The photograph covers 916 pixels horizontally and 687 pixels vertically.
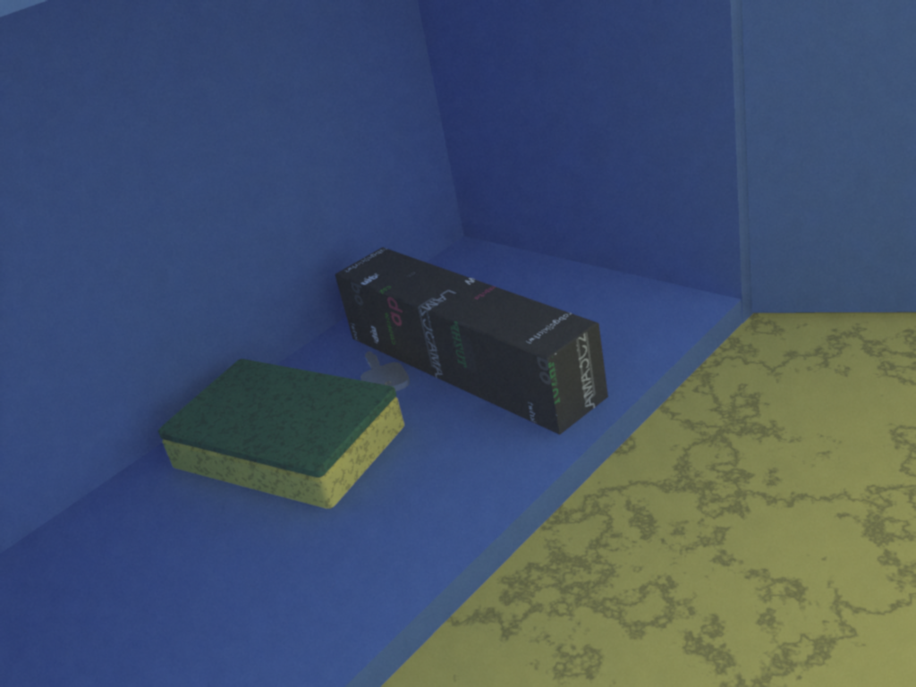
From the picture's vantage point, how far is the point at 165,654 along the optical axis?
448mm

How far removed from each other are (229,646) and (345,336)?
0.814 feet

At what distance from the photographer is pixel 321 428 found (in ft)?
1.717

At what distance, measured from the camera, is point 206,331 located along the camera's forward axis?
59.2 centimetres

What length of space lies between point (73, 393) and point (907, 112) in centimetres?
45.5

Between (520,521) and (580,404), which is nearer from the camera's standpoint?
(520,521)

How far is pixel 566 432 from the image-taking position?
52.8 centimetres

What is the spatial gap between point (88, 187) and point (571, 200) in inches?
11.54

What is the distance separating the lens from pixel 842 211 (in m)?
0.565

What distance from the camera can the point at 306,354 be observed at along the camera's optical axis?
641 mm

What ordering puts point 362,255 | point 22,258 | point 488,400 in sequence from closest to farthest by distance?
point 22,258 → point 488,400 → point 362,255

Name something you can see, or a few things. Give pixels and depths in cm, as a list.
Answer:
- box [477, 337]: 53.8 cm
- sponge [284, 430]: 52.7 cm

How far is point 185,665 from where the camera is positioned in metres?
0.440

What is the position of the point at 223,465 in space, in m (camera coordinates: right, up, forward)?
(-0.122, -0.064, 0.534)

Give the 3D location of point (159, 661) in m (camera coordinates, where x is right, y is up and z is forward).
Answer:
(-0.129, -0.138, 0.445)

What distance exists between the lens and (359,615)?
17.57 inches

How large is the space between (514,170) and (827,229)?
203mm

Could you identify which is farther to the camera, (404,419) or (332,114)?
(332,114)
